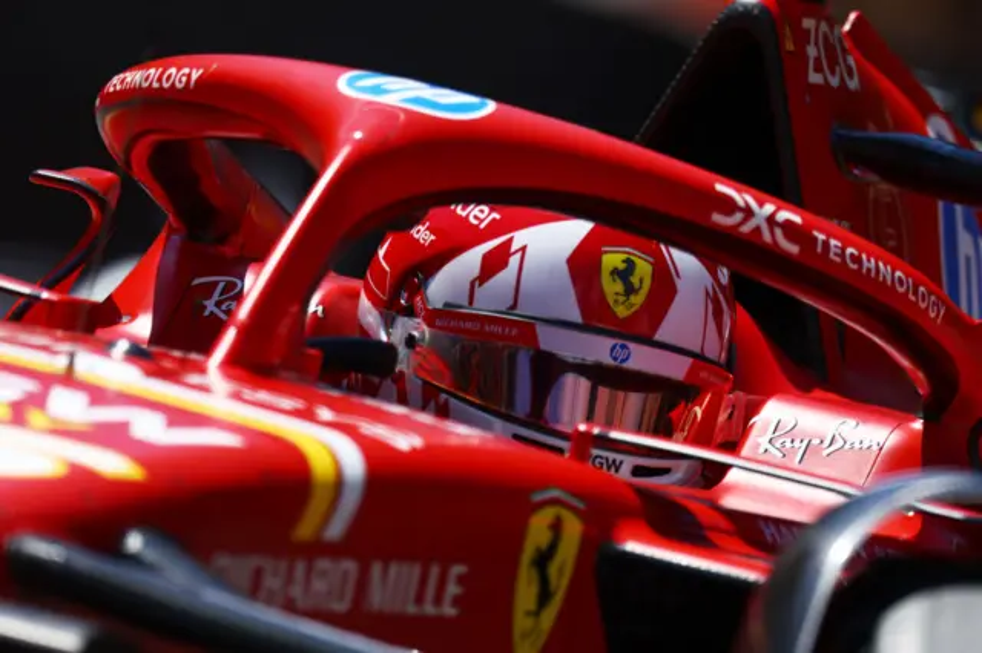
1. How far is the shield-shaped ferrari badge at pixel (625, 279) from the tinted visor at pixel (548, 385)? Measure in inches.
~5 in
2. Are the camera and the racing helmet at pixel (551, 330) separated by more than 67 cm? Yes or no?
Yes
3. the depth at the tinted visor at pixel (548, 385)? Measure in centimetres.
~163 cm
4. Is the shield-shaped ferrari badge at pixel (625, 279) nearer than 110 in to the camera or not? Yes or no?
Yes
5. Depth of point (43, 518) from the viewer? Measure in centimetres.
~96 cm
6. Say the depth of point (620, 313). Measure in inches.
~66 in
